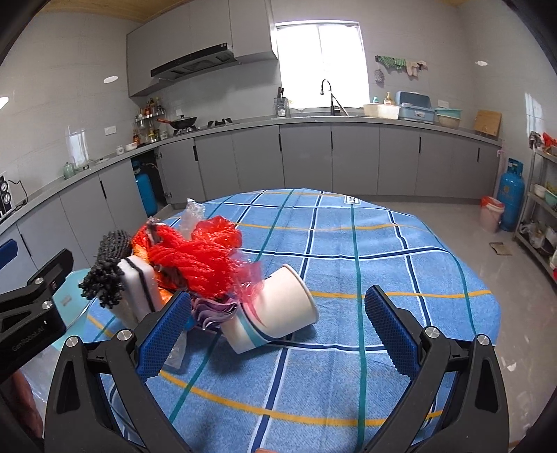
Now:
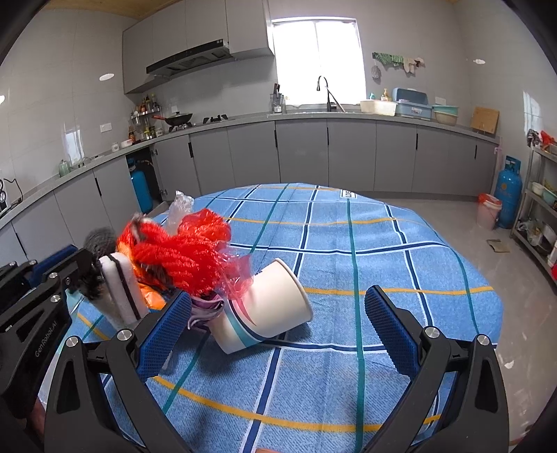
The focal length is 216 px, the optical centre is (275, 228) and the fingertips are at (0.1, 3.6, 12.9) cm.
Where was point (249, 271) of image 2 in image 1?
[260, 276]
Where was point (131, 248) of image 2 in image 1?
[147, 251]
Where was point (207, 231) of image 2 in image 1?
[220, 237]
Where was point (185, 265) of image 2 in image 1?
[201, 271]
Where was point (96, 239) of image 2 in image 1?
[113, 243]
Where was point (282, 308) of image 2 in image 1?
[289, 310]
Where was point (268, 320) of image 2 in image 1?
[277, 322]
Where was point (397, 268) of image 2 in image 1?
[398, 272]
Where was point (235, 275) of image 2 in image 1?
[247, 280]
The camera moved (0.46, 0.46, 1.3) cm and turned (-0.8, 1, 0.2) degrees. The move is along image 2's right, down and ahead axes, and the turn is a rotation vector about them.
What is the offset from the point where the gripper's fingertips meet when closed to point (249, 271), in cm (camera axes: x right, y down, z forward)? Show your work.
Same point in image 1: (260, 276)
Lens distortion: small
With the camera's turn undone = (260, 276) rotated by (0.8, -1, -0.2) degrees = (256, 273)
Parallax in x = 256 - 249 = 7 px, too small to triangulate
Depth ≈ 17.0 cm
Right of the camera = (x - centre x) × depth / focal length = (249 - 275) × 17.0 / 216 = -2.0 cm
Down from the camera = (y - centre y) × depth / focal length = (271 - 228) × 17.0 / 216 = 3.4 cm
From the fingertips = (right, down, depth) - fingertips = (-2.0, 3.4, 17.0) - (0.1, 3.6, 12.9) = (-2.1, -0.2, 4.1) cm
Between the fingers? no
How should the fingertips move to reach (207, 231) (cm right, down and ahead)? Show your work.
Same point in image 1: (220, 237)
Lens distortion: small
With the camera's turn undone = (220, 237) rotated by (0.8, -1, -0.2) degrees = (216, 234)
Parallax in x = 216 - 207 = 9 px, too small to triangulate
Depth ≈ 19.7 cm
Right of the camera ≈ -6.4 cm
Down from the camera ≈ 0.3 cm
From the fingertips = (right, down, depth) - fingertips = (-6.4, 0.3, 19.7) - (0.1, 3.6, 12.9) = (-6.5, -3.3, 6.8) cm
Between the fingers? no
